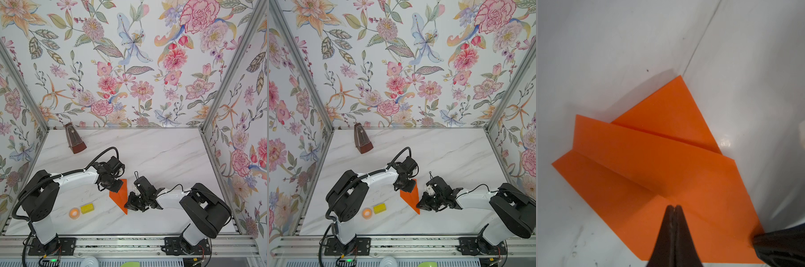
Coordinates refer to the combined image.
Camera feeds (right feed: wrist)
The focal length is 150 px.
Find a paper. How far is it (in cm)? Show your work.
Pixel: (659, 162)
Edge pixels: (610, 227), (723, 155)
Apparent size = sqrt((723 - 610)**2 + (227 - 155)**2) = 134 px
Real size ~ 9.9 cm
Distance = focal length * real size / apparent size = 150 * 9.9 / 134 = 11.1 cm
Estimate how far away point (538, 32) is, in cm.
8.3
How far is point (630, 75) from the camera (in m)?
0.094
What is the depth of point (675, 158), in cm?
10.8
